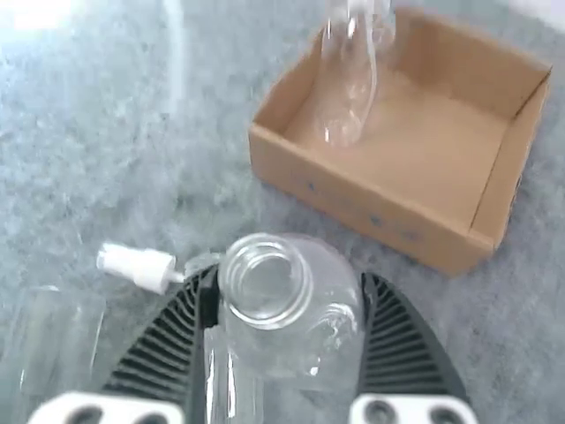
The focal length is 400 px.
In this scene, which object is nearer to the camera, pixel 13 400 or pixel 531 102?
pixel 13 400

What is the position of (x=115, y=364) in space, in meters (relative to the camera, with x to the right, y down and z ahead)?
(-0.041, 0.035, 0.093)

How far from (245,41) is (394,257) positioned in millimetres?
212

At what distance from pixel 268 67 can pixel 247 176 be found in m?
0.103

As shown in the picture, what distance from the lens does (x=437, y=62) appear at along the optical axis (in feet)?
1.037

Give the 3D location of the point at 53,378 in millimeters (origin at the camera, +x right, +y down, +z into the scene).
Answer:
(-129, 90, 217)

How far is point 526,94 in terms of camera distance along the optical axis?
0.298 m

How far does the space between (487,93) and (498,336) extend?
0.611 ft

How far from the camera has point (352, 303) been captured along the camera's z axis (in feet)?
0.411

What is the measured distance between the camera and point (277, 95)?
262 mm

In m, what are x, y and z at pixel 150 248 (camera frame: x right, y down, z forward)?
(-0.088, 0.022, 0.250)

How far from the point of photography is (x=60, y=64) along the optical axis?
0.309 meters

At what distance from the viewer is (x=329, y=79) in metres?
0.311

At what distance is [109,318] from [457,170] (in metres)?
0.258

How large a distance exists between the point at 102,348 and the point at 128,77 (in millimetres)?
198

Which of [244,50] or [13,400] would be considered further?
[244,50]

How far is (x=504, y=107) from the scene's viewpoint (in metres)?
0.314

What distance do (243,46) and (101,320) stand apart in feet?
0.762

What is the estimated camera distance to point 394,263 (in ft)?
0.859

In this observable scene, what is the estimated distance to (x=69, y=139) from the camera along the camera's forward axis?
28.0cm
